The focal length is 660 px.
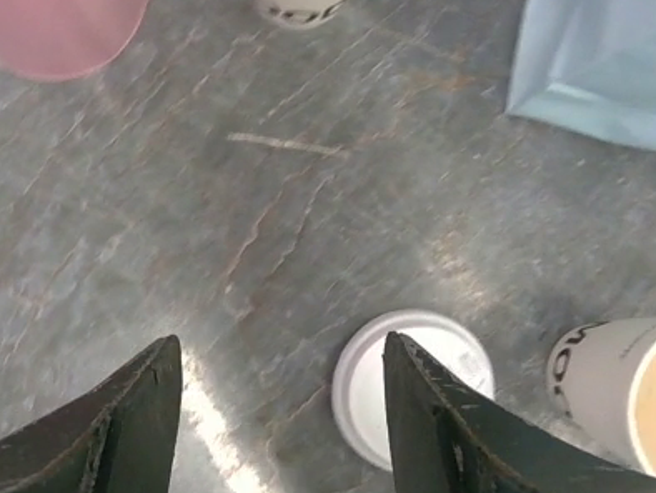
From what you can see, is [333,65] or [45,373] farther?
[333,65]

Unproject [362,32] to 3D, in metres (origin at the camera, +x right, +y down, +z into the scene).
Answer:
(0.019, -0.125, 0.387)

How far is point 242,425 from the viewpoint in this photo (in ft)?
1.190

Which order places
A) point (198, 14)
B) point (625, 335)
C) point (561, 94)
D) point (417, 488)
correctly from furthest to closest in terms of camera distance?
1. point (198, 14)
2. point (561, 94)
3. point (625, 335)
4. point (417, 488)

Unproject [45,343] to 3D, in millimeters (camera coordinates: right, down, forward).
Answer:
(-158, 54, 354)

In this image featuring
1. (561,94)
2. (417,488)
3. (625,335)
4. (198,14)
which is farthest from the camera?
(198,14)

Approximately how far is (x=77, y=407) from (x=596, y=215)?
359 mm

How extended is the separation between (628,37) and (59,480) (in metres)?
0.281

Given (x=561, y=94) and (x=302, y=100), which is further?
(x=302, y=100)

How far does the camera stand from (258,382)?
366 millimetres

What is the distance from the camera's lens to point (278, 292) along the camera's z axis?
14.59 inches

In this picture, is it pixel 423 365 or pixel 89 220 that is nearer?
pixel 423 365

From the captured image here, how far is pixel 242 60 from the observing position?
377 millimetres

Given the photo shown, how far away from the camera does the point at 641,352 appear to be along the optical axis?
0.924 ft

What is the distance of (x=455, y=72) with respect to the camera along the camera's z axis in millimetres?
391

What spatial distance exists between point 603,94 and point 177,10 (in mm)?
235

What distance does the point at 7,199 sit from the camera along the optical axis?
35.7cm

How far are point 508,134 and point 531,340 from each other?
0.399ft

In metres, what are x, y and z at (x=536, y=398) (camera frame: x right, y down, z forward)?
(0.121, 0.089, 0.384)

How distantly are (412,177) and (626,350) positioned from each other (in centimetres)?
15.0

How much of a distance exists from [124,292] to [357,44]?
196 mm

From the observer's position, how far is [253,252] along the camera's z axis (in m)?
0.371

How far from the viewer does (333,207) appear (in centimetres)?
37.8
